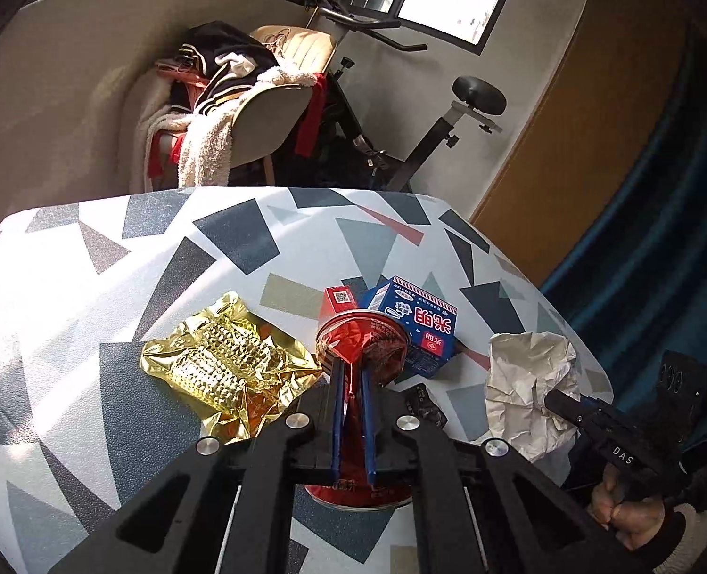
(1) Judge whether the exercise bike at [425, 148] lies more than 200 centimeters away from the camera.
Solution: No.
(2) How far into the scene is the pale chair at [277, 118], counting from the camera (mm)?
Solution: It's about 722 millimeters away.
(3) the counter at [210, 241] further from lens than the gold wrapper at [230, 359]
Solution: Yes.
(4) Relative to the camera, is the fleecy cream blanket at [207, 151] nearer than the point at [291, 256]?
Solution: No.
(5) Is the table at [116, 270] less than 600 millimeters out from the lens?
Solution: Yes.
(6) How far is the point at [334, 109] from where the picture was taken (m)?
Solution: Estimated at 1.002 meters.
